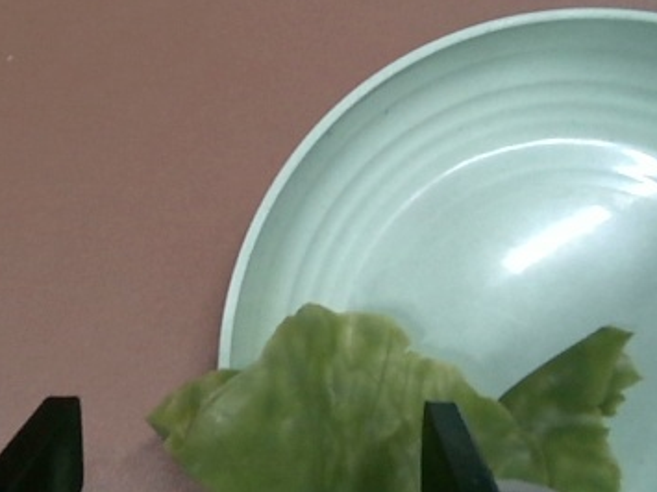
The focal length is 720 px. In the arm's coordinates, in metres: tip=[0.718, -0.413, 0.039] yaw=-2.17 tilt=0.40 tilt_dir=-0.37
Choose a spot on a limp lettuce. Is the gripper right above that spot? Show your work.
Limp lettuce: at (304, 441)
Spot straight below the gripper: (251, 447)
Error right in the image ≈ 0.012 m
Error up in the image ≈ 0.001 m
Image right, in the arm's axes = (cos(yaw), sin(yaw)) = (cos(-2.17), sin(-2.17)) = (-0.564, -0.826)
Image up, in the arm's axes = (-sin(yaw), cos(yaw)) = (0.826, -0.564)
Move = error right × image right + error up × image up = 0.012 × (-0.564, -0.826) + 0.001 × (0.826, -0.564) = (-0.006, -0.010) m
New position = tip + move = (0.718, -0.413) + (-0.006, -0.010) = (0.712, -0.423) m
Distance to move = √((-0.006)² + (-0.010)²) = 0.012 m
Lined up (within 0.02 m)? 0.012 < 0.02, so yes
